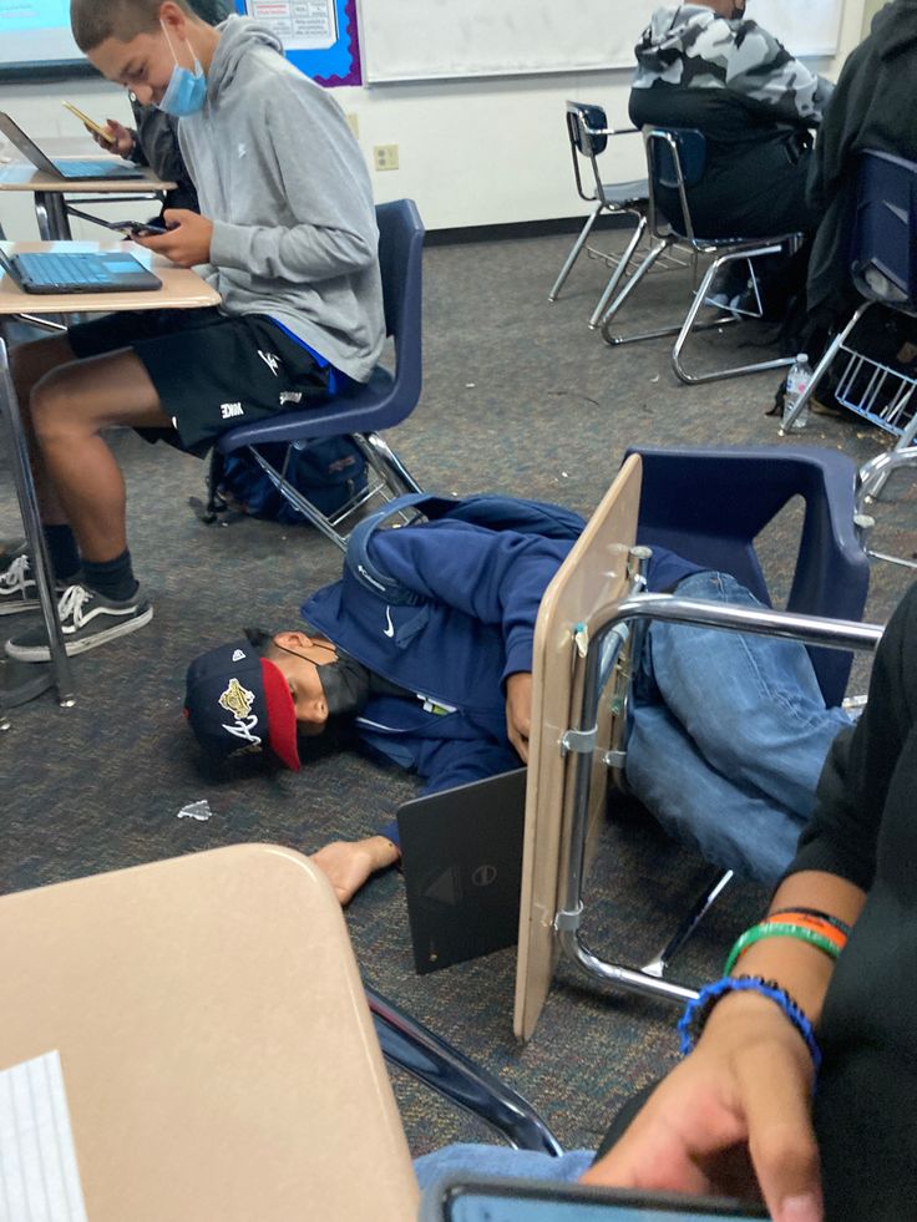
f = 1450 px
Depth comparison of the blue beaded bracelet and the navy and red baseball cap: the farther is the navy and red baseball cap.
